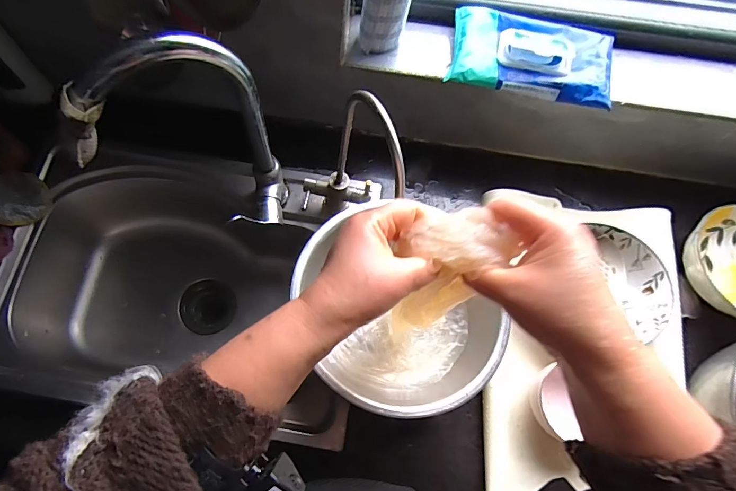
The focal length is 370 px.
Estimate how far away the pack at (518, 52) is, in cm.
50.9
